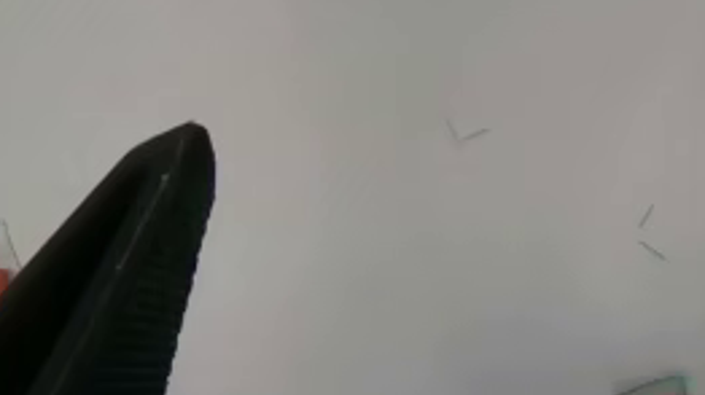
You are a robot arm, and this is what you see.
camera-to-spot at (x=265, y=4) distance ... 36.2 cm
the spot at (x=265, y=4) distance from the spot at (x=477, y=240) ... 13.0 cm
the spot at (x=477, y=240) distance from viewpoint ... 34.8 cm
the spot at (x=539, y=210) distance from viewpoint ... 34.9 cm
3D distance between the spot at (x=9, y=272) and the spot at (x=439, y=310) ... 16.5 cm
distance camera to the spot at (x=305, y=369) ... 34.3 cm
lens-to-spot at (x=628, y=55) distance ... 35.6 cm
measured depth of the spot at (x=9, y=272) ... 35.0 cm
